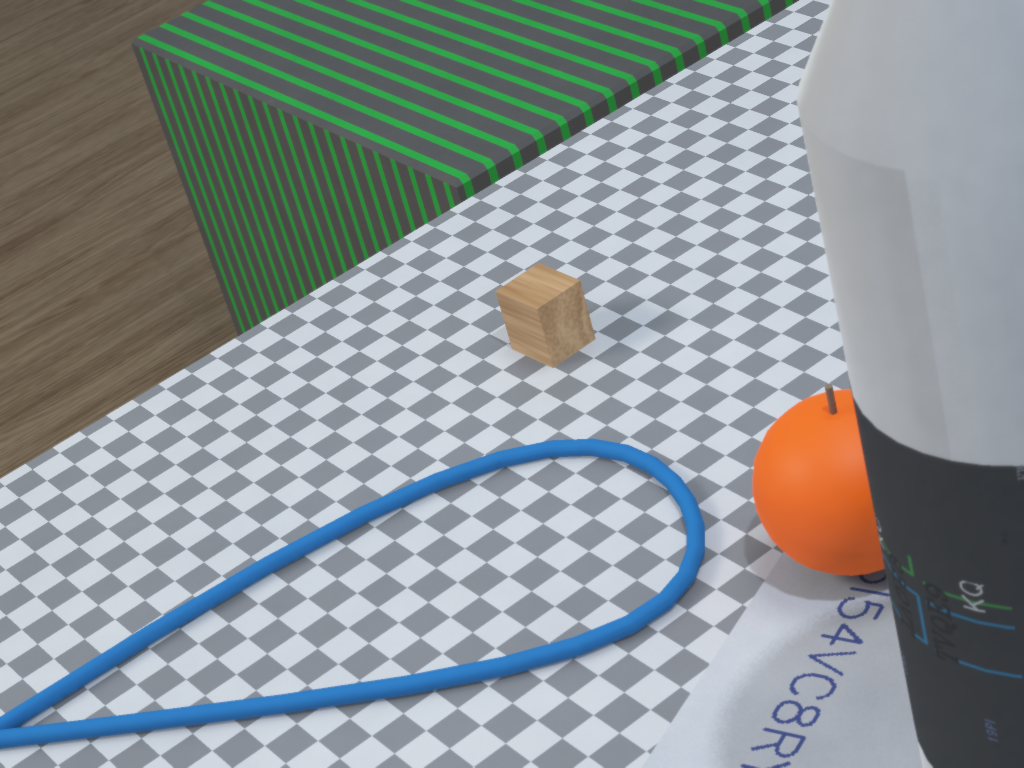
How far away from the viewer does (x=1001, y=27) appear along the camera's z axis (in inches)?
18.19

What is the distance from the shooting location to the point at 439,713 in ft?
2.379

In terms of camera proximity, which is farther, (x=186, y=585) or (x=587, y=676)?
(x=186, y=585)

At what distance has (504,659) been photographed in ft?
2.393

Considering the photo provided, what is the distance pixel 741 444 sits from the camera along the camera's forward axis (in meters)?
0.805

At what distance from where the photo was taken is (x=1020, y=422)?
502mm

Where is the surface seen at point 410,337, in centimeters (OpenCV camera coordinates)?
(-4.1, -1.9, 91.7)

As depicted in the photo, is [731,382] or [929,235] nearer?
[929,235]

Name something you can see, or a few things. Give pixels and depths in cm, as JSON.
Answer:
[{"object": "block", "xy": [545, 315], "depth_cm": 86.2}]

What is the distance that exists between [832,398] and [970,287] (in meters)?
0.223

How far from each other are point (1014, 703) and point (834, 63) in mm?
169

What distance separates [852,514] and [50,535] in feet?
1.065

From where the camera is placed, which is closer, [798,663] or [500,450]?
[798,663]

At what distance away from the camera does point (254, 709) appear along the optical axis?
2.431 ft

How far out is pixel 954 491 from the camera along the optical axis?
522 mm

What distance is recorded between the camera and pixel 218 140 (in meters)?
2.026

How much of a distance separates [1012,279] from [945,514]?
0.232 ft

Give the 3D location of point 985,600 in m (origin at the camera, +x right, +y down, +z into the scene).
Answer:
(0.112, 0.051, 0.537)
